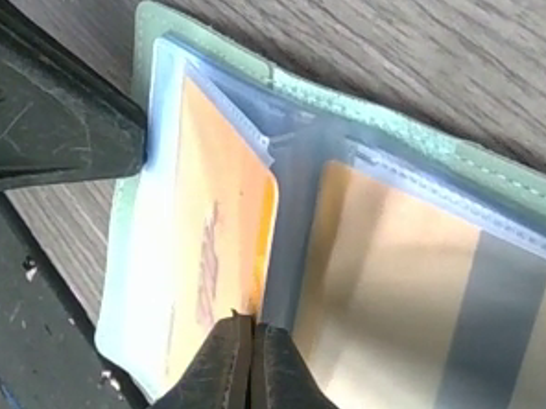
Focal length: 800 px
Prompt: What's the camera's distance to the spot at x=59, y=297 (inches)? Just the number.
Response: 10.3

Prompt: how far between the spot at x=78, y=321 and the spot at x=45, y=100
(in inches) Just the number.
Response: 3.6

Prompt: So how far away from us is the spot at x=432, y=23 in this picture (inches)? Just the number.
Response: 5.6

